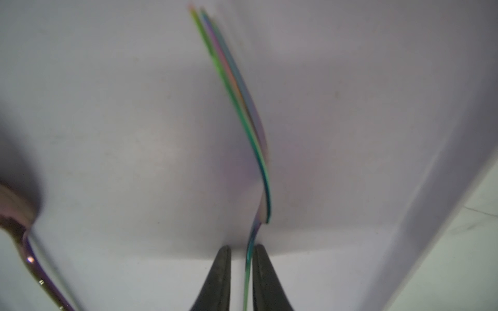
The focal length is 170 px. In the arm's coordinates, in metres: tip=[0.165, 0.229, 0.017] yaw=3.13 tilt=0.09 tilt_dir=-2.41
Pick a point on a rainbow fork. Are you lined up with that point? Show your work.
Rainbow fork: pixel (239, 89)
Spot straight below the gripper: (245, 255)
Error right in the image ~ -0.003 m
Error up in the image ~ 0.080 m
Image right, in the arm's axes = (cos(yaw), sin(yaw)) = (cos(3.13), sin(3.13)) = (-1.000, 0.012)
Image up, in the arm's axes = (-sin(yaw), cos(yaw)) = (-0.012, -1.000)
Move = error right * image right + error up * image up = -0.003 * (-1.000, 0.012) + 0.080 * (-0.012, -1.000) = (0.002, -0.080) m
Target = tip + move = (0.165, 0.229) + (0.002, -0.080) = (0.167, 0.149) m
Distance to move = sqrt(0.002**2 + (-0.080)**2) = 0.080 m
Lined up (within 0.02 m)? 0.080 >= 0.02, so no
